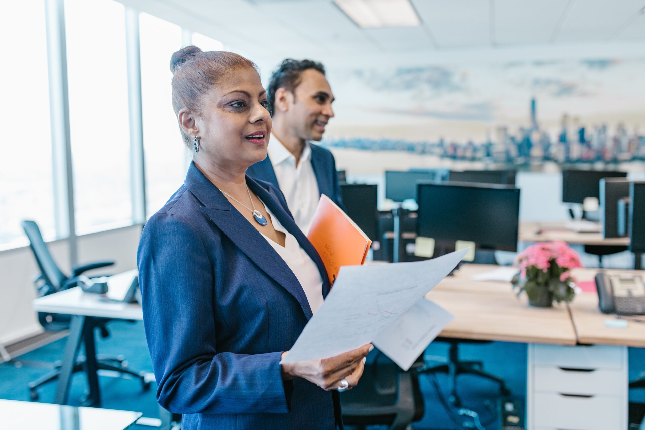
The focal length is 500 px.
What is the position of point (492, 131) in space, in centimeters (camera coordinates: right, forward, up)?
(232, 677, 115)

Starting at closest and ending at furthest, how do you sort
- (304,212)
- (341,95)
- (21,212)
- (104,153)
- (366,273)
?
1. (366,273)
2. (304,212)
3. (21,212)
4. (104,153)
5. (341,95)

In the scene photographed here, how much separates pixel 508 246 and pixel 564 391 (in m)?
0.86

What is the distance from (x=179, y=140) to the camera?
43.8 inches

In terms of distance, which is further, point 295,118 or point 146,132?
point 146,132

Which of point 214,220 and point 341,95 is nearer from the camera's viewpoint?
point 214,220

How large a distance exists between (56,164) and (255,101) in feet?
12.2

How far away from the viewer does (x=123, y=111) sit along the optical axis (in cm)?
493

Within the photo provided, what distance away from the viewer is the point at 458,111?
6879mm

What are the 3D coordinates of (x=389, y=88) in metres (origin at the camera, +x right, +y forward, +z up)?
(0.97, 7.15, 1.83)

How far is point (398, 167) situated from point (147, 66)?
3771 millimetres

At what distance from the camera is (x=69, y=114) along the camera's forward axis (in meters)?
4.12

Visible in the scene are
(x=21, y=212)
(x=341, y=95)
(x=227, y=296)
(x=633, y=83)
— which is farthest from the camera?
(x=341, y=95)

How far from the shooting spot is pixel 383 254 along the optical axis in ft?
12.6

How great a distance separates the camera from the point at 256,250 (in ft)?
3.10

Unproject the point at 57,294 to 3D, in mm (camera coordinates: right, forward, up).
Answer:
(-1380, 2582, -413)

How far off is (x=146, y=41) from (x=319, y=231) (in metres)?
4.72

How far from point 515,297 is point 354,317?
1.72 metres

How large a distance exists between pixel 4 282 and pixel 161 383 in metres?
3.44

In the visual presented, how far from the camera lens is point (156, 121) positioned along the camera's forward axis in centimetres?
536

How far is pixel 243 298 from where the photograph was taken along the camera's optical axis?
0.90m

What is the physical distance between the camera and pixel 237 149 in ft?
3.18

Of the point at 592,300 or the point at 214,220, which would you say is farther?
the point at 592,300
